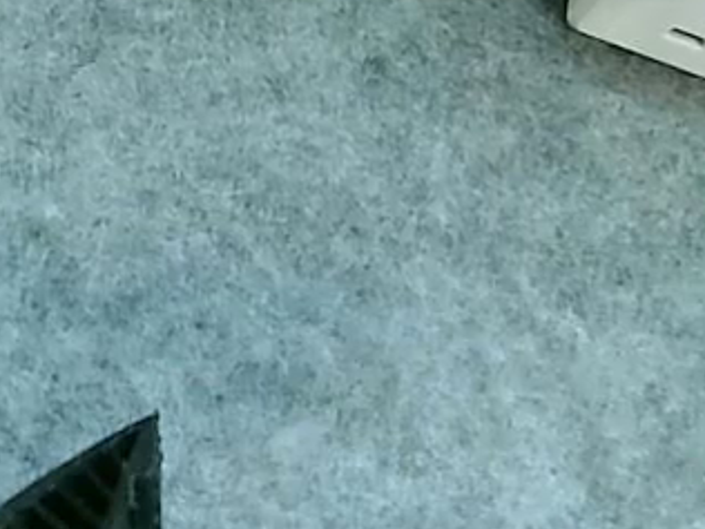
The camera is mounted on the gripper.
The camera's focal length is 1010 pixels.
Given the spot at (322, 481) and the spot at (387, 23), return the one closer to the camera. the spot at (322, 481)
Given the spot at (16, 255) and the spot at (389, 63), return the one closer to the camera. the spot at (16, 255)
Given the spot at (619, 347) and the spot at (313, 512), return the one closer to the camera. the spot at (313, 512)
